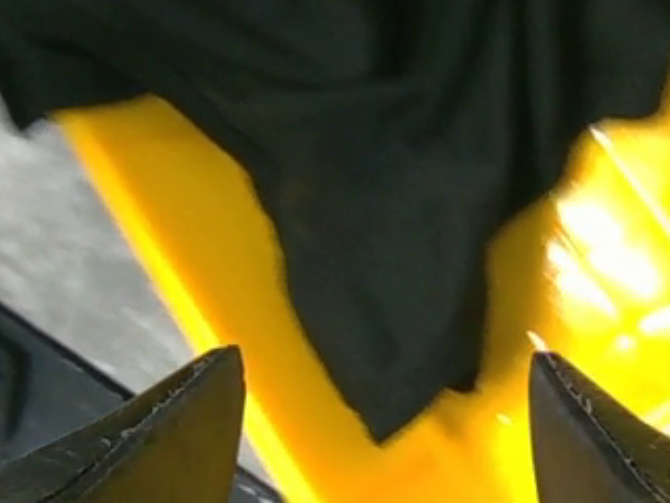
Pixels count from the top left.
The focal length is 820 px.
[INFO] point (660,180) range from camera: 233 mm
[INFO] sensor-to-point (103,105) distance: 291 mm
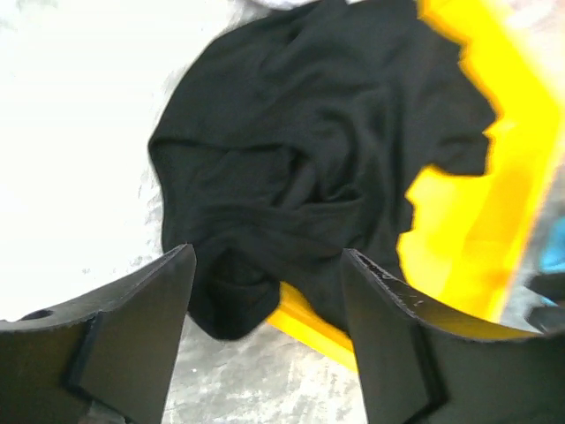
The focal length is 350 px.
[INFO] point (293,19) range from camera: 272 mm
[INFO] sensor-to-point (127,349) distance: 85 mm
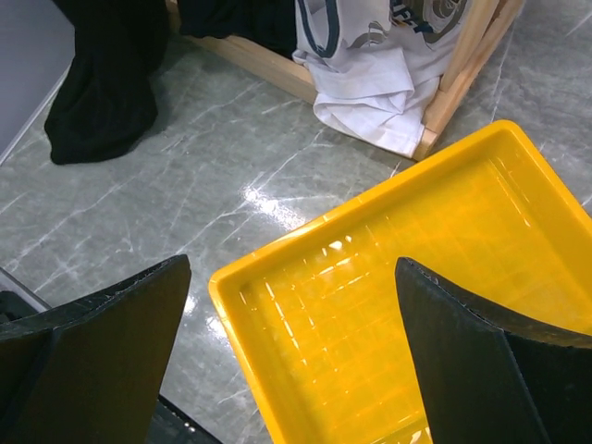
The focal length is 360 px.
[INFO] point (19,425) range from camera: 66 mm
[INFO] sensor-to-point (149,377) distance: 112 mm
